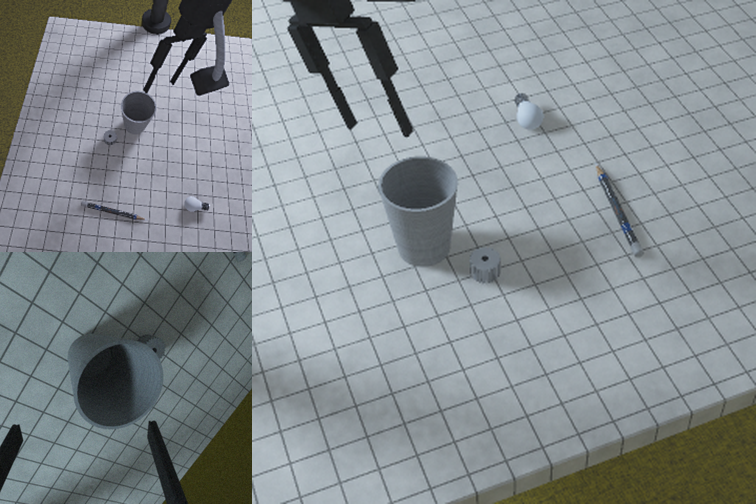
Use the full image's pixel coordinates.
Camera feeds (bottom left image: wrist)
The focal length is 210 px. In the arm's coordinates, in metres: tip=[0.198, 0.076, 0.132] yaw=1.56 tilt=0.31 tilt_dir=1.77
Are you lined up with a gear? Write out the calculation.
Gear: pixel (154, 344)
Going straight down, the gripper lands at: (54, 358)
Gap right in the image ≈ 0.117 m
Gap up in the image ≈ 0.010 m
Image right, in the arm's axes = (cos(yaw), sin(yaw)) = (cos(1.56), sin(1.56)) = (0.011, 1.000)
Image up, in the arm's axes = (-sin(yaw), cos(yaw)) = (-1.000, 0.011)
Move = gap right · image right + gap up · image up = 0.117 · (0.011, 1.000) + 0.010 · (-1.000, 0.011) = (-0.009, 0.117) m
Goal = tip + move = (0.198, 0.076) + (-0.009, 0.117) = (0.189, 0.193) m
Distance to move = √((-0.009)² + 0.117²) = 0.117 m
Lined up (within 0.02 m)? 0.117 ≥ 0.02, so no
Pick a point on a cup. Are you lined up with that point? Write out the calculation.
Cup: pixel (113, 379)
Going straight down, the gripper lands at: (54, 358)
Gap right in the image ≈ 0.061 m
Gap up in the image ≈ -0.023 m
Image right, in the arm's axes = (cos(yaw), sin(yaw)) = (cos(1.56), sin(1.56)) = (0.011, 1.000)
Image up, in the arm's axes = (-sin(yaw), cos(yaw)) = (-1.000, 0.011)
Move = gap right · image right + gap up · image up = 0.061 · (0.011, 1.000) + (-0.023) · (-1.000, 0.011) = (0.024, 0.061) m
Goal = tip + move = (0.198, 0.076) + (0.024, 0.061) = (0.222, 0.137) m
Distance to move = √(0.024² + 0.061²) = 0.066 m
Lined up (within 0.02 m)? 0.066 ≥ 0.02, so no
